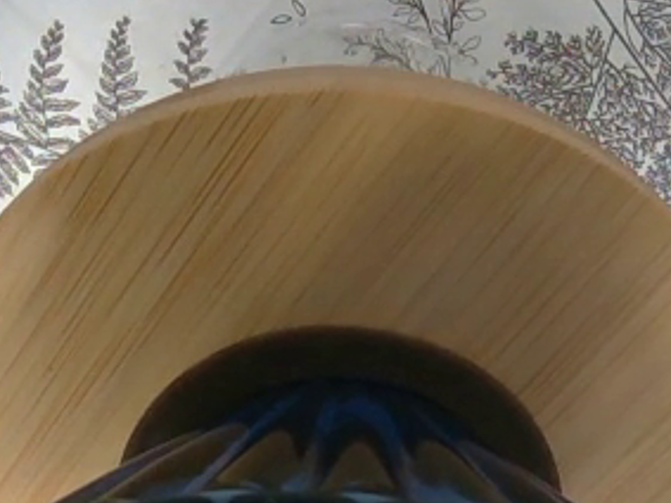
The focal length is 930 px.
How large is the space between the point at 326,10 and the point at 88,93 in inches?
2.66

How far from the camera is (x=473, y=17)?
0.796 ft

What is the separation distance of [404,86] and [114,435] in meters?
0.059

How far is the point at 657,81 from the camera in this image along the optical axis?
248 mm

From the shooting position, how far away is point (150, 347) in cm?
11.7

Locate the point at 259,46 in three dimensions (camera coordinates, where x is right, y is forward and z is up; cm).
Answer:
(-2.0, 24.6, 5.4)

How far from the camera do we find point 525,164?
10.7 cm

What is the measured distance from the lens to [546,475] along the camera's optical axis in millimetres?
120

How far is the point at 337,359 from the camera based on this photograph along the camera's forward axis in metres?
0.115

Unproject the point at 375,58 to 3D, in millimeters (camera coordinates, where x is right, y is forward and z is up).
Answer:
(11, 247, 51)

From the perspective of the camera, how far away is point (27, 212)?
11.0 centimetres

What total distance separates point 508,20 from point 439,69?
22 millimetres

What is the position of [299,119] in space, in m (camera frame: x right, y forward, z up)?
(-0.004, 0.105, 0.015)

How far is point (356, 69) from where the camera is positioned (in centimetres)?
11.0

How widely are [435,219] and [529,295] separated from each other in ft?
0.050

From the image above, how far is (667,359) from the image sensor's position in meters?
0.115

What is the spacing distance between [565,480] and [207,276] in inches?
2.16

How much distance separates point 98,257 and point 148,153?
1.5 centimetres
